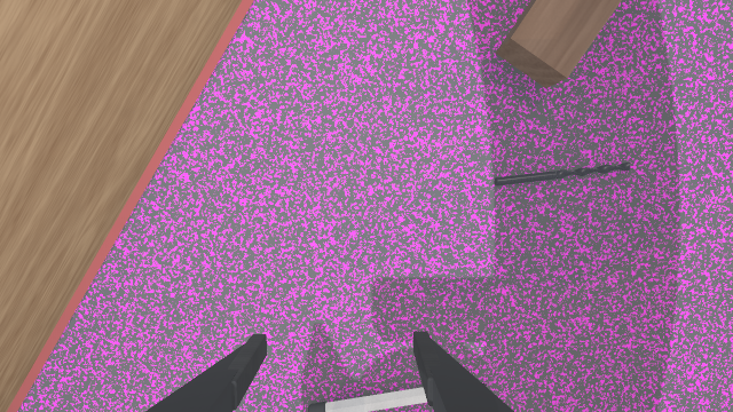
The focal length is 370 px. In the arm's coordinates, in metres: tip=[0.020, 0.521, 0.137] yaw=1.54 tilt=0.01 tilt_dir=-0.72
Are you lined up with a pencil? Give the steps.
Pencil: at (373, 402)
Where the gripper would land: (349, 284)
Offset right in the picture ≈ 0.012 m
Offset up in the picture ≈ -0.064 m
Picture right, in the arm's axes = (cos(yaw), sin(yaw)) = (cos(1.54), sin(1.54)) = (0.031, 1.000)
Picture up, in the arm's axes = (-sin(yaw), cos(yaw)) = (-1.000, 0.031)
Move = offset right · picture right + offset up · picture up = 0.012 · (0.031, 1.000) + (-0.064) · (-1.000, 0.031) = (0.064, 0.010) m
Goal = tip + move = (0.020, 0.521) + (0.064, 0.010) = (0.084, 0.531) m
Distance to move = √(0.064² + 0.010²) = 0.065 m
Lined up (within 0.02 m)? 0.065 ≥ 0.02, so no
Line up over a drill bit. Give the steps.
Drill bit: at (558, 174)
Where the gripper would land: (349, 284)
Offset right in the picture ≈ 0.112 m
Offset up in the picture ≈ 0.059 m
Picture right, in the arm's axes = (cos(yaw), sin(yaw)) = (cos(1.54), sin(1.54)) = (0.031, 1.000)
Picture up, in the arm's axes = (-sin(yaw), cos(yaw)) = (-1.000, 0.031)
Move = offset right · picture right + offset up · picture up = 0.112 · (0.031, 1.000) + 0.059 · (-1.000, 0.031) = (-0.056, 0.114) m
Goal = tip + move = (0.020, 0.521) + (-0.056, 0.114) = (-0.036, 0.635) m
Distance to move = √((-0.056)² + 0.114²) = 0.127 m
Lined up before the move (within 0.02 m)? 0.127 ≥ 0.02, so no
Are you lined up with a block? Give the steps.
Block: at (554, 37)
Where the gripper would land: (349, 284)
Offset right in the picture ≈ 0.099 m
Offset up in the picture ≈ 0.124 m
Picture right, in the arm's axes = (cos(yaw), sin(yaw)) = (cos(1.54), sin(1.54)) = (0.031, 1.000)
Picture up, in the arm's axes = (-sin(yaw), cos(yaw)) = (-1.000, 0.031)
Move = offset right · picture right + offset up · picture up = 0.099 · (0.031, 1.000) + 0.124 · (-1.000, 0.031) = (-0.121, 0.103) m
Goal = tip + move = (0.020, 0.521) + (-0.121, 0.103) = (-0.101, 0.624) m
Distance to move = √((-0.121)² + 0.103²) = 0.159 m
Lined up (within 0.02 m)? 0.159 ≥ 0.02, so no
